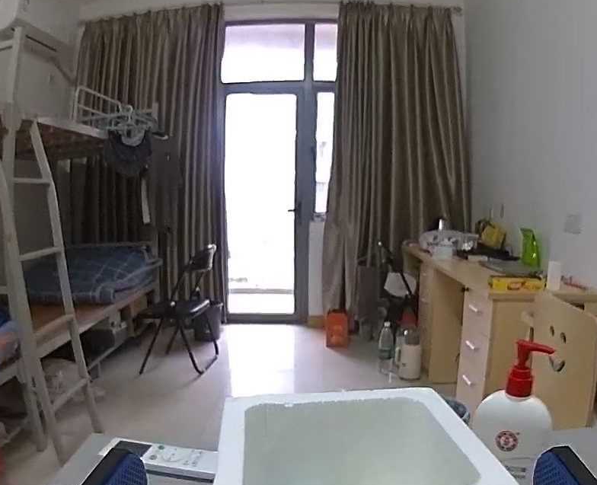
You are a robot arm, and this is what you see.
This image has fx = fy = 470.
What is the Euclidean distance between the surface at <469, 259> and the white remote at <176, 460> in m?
about 2.42 m

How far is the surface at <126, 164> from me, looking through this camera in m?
about 2.81 m

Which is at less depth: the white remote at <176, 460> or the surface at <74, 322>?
the white remote at <176, 460>

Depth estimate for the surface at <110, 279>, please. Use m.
about 3.03 m

